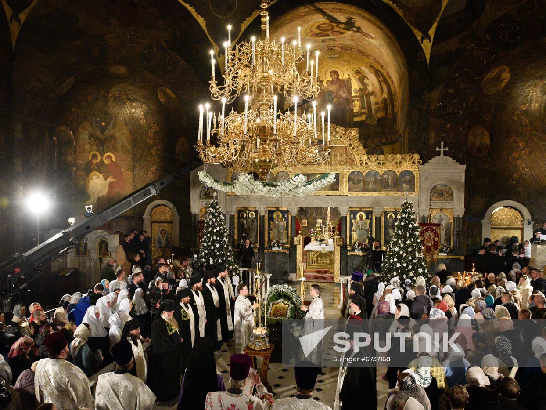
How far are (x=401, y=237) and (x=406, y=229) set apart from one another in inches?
11.6

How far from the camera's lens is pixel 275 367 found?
9.41 meters

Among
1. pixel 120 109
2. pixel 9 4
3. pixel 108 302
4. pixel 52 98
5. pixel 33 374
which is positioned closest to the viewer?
pixel 33 374

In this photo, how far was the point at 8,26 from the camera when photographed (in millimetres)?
14958

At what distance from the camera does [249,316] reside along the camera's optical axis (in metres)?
9.12

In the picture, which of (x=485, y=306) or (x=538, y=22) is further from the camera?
(x=538, y=22)

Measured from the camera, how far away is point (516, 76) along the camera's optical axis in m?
18.1

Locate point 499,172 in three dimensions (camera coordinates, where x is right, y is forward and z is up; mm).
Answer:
(10200, 18860, 1465)

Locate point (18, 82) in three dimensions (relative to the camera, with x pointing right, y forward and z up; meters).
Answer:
(-9.83, 15.57, 4.73)

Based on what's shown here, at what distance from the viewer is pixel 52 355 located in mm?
4892

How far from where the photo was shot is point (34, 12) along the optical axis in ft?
50.0

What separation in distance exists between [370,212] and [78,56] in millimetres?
14166

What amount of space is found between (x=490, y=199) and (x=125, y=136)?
18207 mm

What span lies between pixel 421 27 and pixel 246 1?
7473 millimetres

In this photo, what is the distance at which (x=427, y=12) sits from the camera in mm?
17019

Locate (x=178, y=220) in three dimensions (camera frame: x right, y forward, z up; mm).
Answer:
(-4939, 21278, -825)

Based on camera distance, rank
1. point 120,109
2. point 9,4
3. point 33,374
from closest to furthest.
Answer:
point 33,374 < point 9,4 < point 120,109

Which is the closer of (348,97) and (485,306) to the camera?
(485,306)

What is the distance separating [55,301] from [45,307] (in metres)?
1.34

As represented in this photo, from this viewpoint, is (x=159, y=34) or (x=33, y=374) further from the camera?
(x=159, y=34)

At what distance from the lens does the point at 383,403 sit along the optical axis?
777 centimetres

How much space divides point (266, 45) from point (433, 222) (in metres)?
12.0

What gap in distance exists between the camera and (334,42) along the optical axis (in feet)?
71.1
